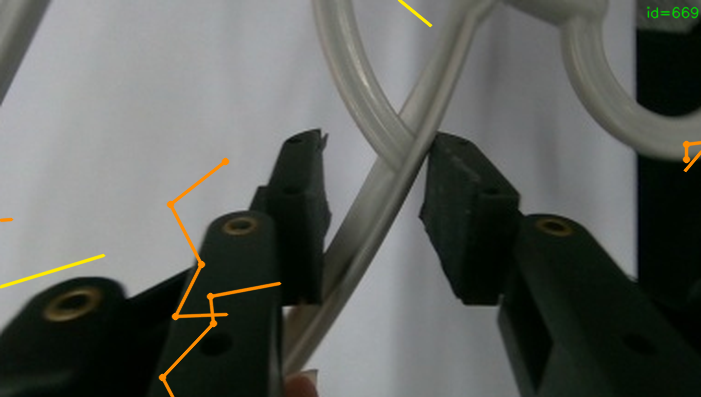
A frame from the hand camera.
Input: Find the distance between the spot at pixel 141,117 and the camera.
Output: In camera coordinates, the spot at pixel 141,117 has a depth of 22.4 cm.
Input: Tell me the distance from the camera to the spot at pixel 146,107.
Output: Relative to the camera, the spot at pixel 146,107 sits at a depth of 22.4 cm.
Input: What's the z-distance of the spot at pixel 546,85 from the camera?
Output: The spot at pixel 546,85 is at a depth of 21.5 cm.
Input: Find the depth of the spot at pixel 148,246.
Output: Relative to the camera, the spot at pixel 148,246 sits at a depth of 21.2 cm.
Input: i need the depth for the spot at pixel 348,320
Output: From where the picture was taken, the spot at pixel 348,320 is about 20.1 cm away.
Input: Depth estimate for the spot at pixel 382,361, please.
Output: The range from the camera to the spot at pixel 382,361 is 19.7 cm.
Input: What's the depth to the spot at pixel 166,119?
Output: Measured from the camera, the spot at pixel 166,119 is 22.3 cm away.
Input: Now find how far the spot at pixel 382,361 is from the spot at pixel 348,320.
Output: As the crow flies, the spot at pixel 348,320 to the spot at pixel 382,361 is 2.6 cm.
